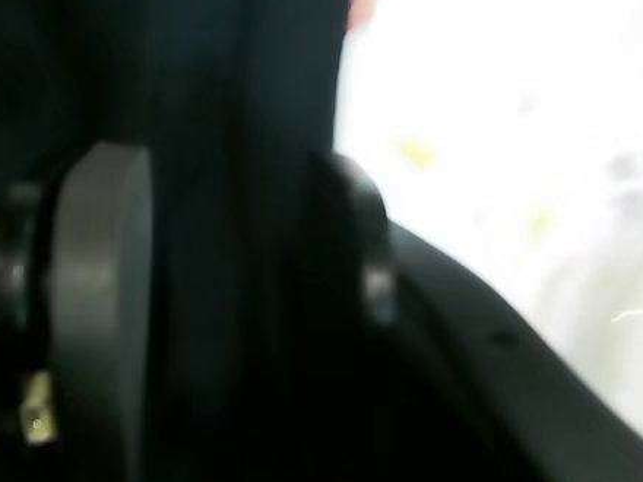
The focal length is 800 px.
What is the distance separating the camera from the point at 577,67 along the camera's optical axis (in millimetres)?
187

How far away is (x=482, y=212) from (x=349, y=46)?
1.82 inches

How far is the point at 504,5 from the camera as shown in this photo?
182 millimetres

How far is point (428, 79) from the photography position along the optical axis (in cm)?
17.7

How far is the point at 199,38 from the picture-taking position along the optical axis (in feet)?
0.452

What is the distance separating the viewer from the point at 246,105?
0.139 meters

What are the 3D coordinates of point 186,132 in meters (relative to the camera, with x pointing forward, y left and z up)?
(0.137, 0.024, 0.019)

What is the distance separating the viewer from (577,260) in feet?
0.617

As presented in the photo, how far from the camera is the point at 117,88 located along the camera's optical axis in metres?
0.135

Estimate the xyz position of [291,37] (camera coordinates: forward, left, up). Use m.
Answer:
(0.143, 0.006, 0.036)

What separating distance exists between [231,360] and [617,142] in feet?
0.346

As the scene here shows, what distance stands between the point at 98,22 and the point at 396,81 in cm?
6.7

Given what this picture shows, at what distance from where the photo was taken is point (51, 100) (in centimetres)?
13.5

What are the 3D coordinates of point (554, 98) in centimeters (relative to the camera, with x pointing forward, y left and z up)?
(18.6, -5.0, 3.1)

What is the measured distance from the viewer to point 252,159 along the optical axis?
0.139 metres
